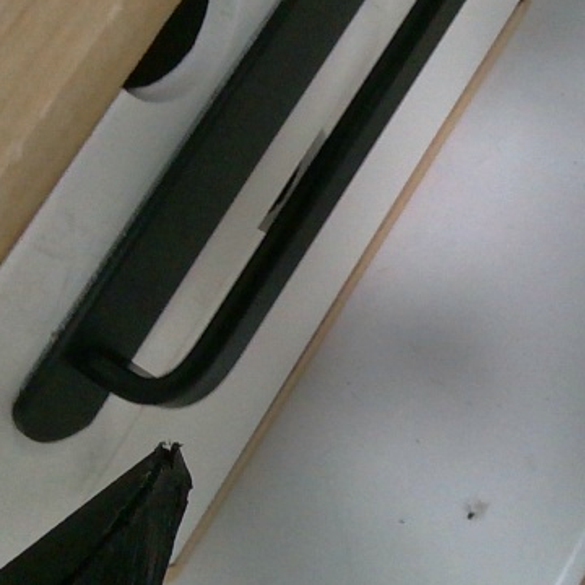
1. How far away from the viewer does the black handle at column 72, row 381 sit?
6.3 inches.
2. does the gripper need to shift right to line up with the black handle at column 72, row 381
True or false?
False.
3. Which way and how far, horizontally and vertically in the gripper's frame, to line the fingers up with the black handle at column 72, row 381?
Left by 3.3 inches and down by 1.0 inches.
